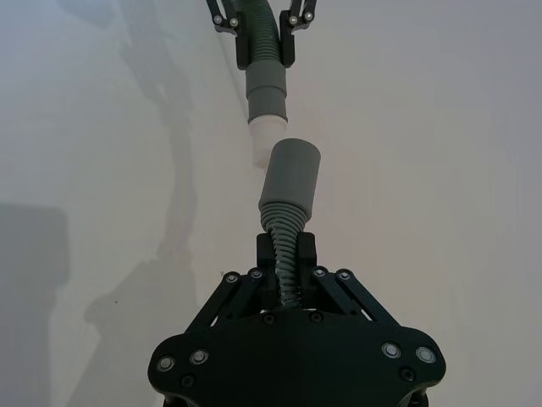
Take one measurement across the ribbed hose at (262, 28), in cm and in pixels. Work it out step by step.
True size: about 1.9 cm
Edge pixels: (248, 33), (276, 25)
Size in pixels = sqrt((276 - 248)^2 + (33 - 25)^2) = 29 px
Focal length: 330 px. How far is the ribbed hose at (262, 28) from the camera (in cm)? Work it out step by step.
Depth = focal length * true size / size in pixels = 330 * 1.9 / 29 = 21.6 cm
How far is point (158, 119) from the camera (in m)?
0.30
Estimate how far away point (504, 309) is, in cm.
34.0
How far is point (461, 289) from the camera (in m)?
0.36
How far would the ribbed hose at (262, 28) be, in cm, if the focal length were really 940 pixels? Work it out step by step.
Depth = focal length * true size / size in pixels = 940 * 1.9 / 29 = 61.6 cm
